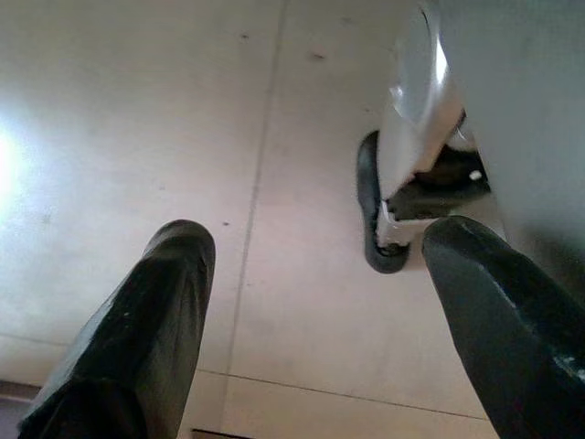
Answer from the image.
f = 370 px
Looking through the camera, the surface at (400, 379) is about 57.5 cm away.
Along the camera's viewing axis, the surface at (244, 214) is 55.1 cm out.
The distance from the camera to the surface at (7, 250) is 56.8 cm.
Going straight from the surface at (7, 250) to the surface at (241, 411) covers 44.4 cm.
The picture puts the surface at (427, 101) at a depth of 20.3 cm.
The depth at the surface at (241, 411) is 59.5 cm.
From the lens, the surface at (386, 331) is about 55.9 cm away.
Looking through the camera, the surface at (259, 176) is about 54.0 cm away.
